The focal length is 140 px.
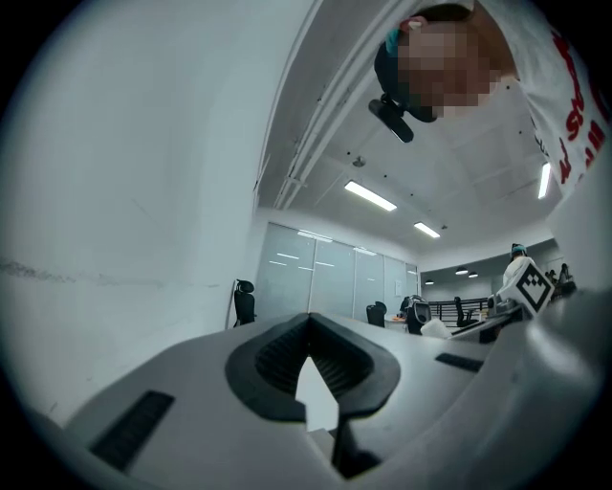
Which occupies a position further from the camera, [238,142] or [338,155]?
[338,155]

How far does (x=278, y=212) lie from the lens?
2731mm

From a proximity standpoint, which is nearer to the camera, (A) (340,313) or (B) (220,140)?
(B) (220,140)

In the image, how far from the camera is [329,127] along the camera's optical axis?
1.260m

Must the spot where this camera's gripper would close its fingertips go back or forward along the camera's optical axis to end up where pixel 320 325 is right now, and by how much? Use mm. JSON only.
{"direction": "back", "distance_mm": 29}

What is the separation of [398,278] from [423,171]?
108.74 inches

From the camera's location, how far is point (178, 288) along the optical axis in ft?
0.968

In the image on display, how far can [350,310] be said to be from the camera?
2.754 m

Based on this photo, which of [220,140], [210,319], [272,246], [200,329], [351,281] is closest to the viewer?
[220,140]

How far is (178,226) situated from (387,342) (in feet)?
1.281

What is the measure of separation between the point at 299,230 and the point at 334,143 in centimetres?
172.5

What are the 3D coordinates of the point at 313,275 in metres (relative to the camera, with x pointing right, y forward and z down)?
(0.110, 2.668, 0.579)

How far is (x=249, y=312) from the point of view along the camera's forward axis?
4.853 feet

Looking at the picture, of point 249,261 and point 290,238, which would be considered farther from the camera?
point 290,238

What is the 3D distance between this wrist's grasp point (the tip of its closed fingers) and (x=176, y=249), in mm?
349

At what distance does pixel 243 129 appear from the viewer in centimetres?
46.3

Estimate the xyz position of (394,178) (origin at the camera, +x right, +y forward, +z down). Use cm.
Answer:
(188.7, 269.5, -143.0)

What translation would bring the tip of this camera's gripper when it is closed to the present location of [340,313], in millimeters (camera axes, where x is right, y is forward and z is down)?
(657, 2551, 1316)

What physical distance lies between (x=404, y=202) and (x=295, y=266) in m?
3.123

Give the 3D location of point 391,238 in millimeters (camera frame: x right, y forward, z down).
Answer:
(2496, 3925, -166)

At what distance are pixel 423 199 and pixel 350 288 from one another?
2984 mm

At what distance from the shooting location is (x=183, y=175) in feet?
0.723

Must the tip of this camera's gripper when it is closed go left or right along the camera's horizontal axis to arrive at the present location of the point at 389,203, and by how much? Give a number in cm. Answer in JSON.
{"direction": "right", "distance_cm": 144.6}

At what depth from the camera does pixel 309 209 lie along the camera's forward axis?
3.028 metres

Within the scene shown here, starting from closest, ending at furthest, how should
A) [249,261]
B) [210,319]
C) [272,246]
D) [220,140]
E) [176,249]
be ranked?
[176,249], [220,140], [210,319], [249,261], [272,246]

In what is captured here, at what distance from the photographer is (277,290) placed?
234.5 cm

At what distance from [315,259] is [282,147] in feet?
7.030
